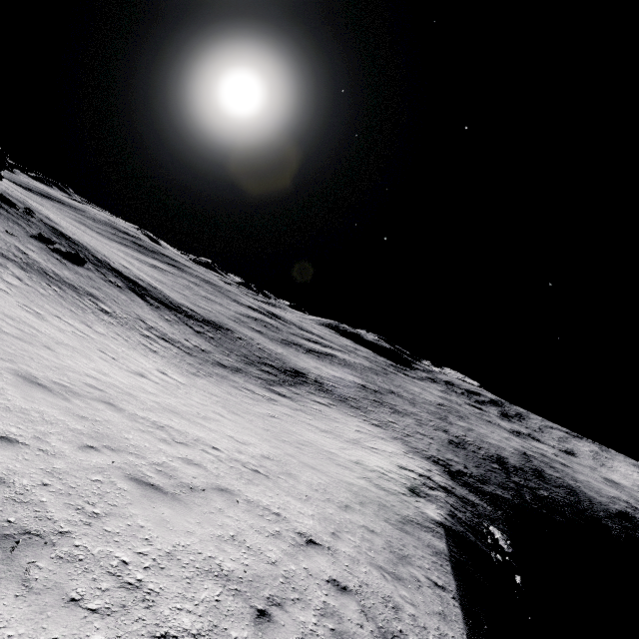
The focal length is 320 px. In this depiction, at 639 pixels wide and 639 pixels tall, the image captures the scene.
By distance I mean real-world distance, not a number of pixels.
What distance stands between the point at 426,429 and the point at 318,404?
21029mm

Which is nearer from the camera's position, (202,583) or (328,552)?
(202,583)

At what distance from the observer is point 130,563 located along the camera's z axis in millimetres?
3814

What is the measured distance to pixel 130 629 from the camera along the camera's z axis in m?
3.08

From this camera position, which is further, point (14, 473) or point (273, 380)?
point (273, 380)

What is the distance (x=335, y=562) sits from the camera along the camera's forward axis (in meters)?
6.72

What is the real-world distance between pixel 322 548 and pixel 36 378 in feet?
25.3

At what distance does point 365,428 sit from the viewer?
105 feet

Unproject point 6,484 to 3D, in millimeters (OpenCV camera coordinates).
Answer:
(-3865, 2040, 3945)

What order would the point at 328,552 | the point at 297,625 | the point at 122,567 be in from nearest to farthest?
the point at 122,567 → the point at 297,625 → the point at 328,552

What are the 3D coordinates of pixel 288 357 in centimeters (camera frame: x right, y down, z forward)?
(-503, 615, 5109)

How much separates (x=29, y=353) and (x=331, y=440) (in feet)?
56.9

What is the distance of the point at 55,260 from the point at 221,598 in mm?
32895

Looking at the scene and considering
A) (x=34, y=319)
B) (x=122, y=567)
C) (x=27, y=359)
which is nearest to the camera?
(x=122, y=567)

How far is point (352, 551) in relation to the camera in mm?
7723

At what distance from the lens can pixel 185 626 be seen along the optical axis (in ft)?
11.2

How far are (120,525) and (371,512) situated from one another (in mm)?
9429

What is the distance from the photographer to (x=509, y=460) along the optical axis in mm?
49125

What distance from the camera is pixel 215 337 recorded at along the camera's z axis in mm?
39031

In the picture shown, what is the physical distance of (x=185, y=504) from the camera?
225 inches

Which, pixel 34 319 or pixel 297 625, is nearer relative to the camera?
pixel 297 625

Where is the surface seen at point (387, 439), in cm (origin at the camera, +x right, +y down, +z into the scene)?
(679, 1195, 3173)

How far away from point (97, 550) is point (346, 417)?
101ft
